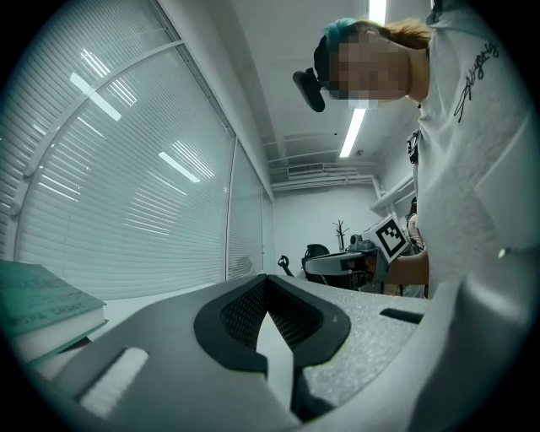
<question>How far does point 297,275 lie from the point of view of this shot?</question>
<answer>2.85 meters</answer>
<question>Along the viewing direction, how far away is point 384,213?</question>
<answer>2.89 meters</answer>
<question>With point 169,159 as zero, what's the depth of point 276,266?</question>
<answer>2.48 meters</answer>
<question>Point 265,158 or point 262,184, farther from camera?</question>
<answer>Point 265,158</answer>
